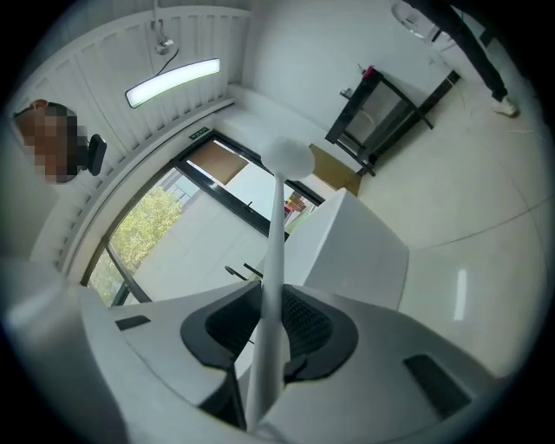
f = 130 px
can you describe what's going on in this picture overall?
it's a tilted fisheye view of a bright room, with a gripper at the bottom holding a long white stick that has a rounded end. behind it there's a big white box-like piece, a dark-framed glass door with greenery outside, and a small black table. part of a person's leg shows at the top right, and a blurred-out face is on the left.

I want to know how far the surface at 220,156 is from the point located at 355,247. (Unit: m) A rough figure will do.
2.2 m

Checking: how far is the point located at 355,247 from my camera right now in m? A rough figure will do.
0.5 m

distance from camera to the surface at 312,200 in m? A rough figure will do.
2.0 m

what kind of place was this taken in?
a bright indoor room with white walls

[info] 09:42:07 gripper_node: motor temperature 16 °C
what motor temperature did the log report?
16 °c

